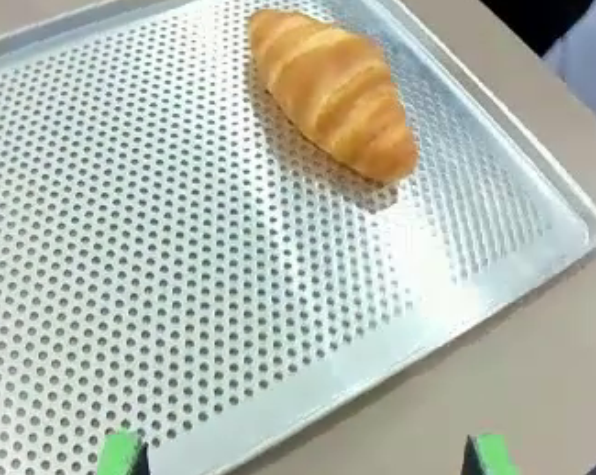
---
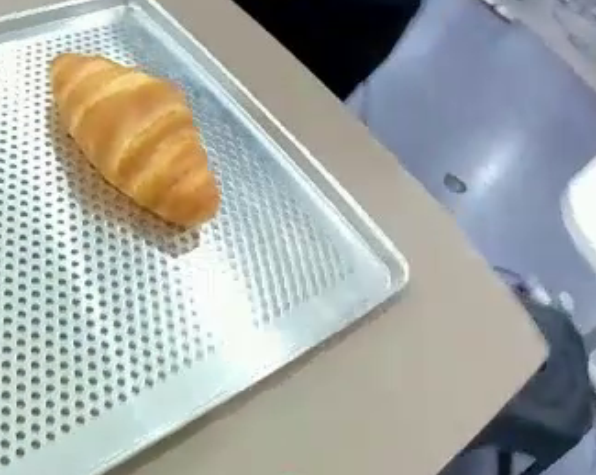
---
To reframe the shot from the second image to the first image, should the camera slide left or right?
Left
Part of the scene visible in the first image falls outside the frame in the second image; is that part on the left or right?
Left
